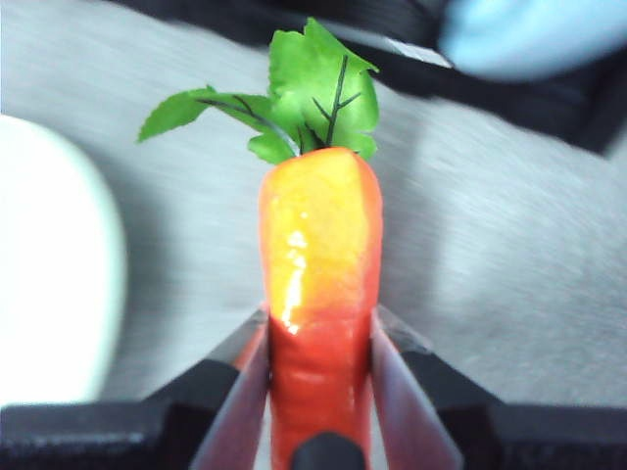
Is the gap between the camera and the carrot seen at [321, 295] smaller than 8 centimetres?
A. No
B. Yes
A. No
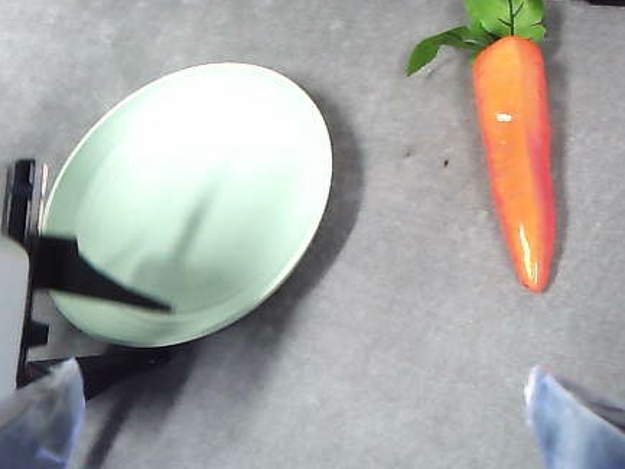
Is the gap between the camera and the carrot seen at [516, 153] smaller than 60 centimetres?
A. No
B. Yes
B. Yes
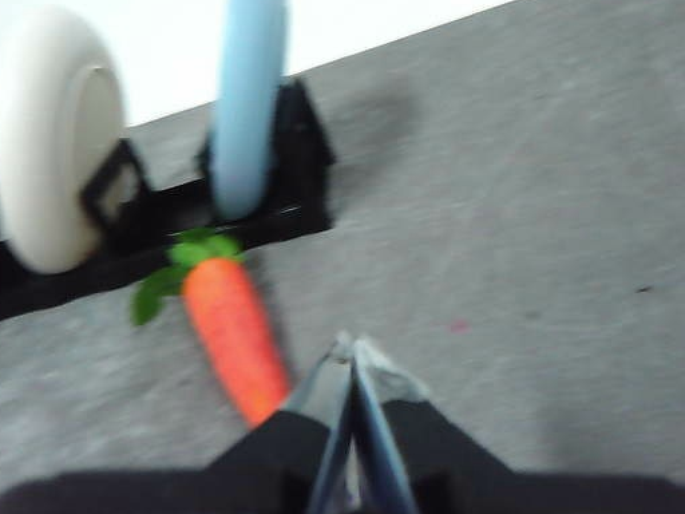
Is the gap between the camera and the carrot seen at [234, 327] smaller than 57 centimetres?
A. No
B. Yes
B. Yes
